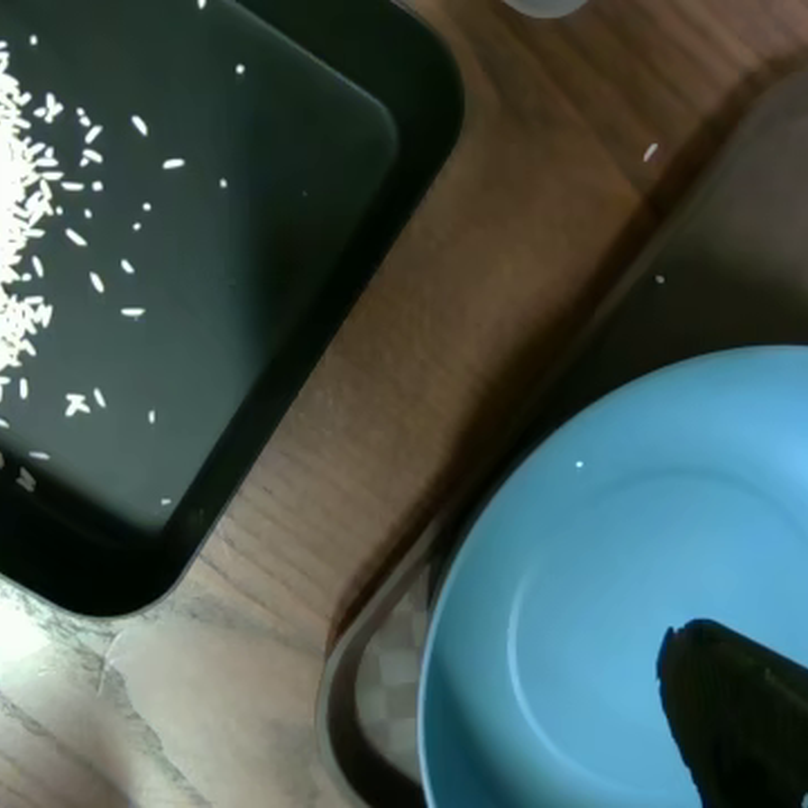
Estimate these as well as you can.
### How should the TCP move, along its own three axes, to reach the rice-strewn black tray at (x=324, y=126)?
Right: 0.4 centimeters, up: 5.0 centimeters, forward: 17.3 centimeters.

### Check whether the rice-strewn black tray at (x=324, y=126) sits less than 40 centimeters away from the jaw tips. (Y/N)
Y.

